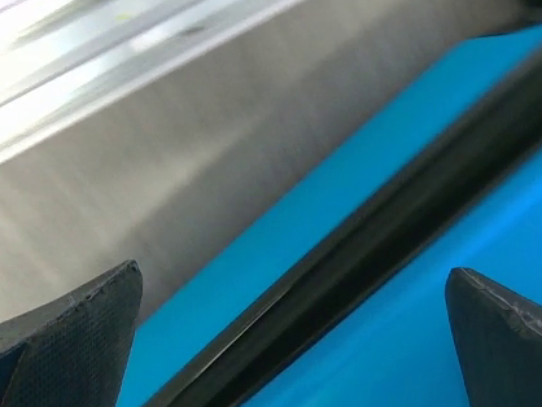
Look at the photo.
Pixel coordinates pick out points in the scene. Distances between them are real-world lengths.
Q1. how far away is the point at (490, 263) from the point at (512, 311)
A1. 5.2 cm

Q2. quick check: the point at (180, 36) or the point at (444, 294) closer to cam?
A2. the point at (444, 294)

Q3. Does the point at (267, 171) lie farther from the camera than the point at (536, 127)?
A3. yes

Q4. Does the point at (490, 263) appear deeper in the image than the point at (512, 311)?
A4. yes

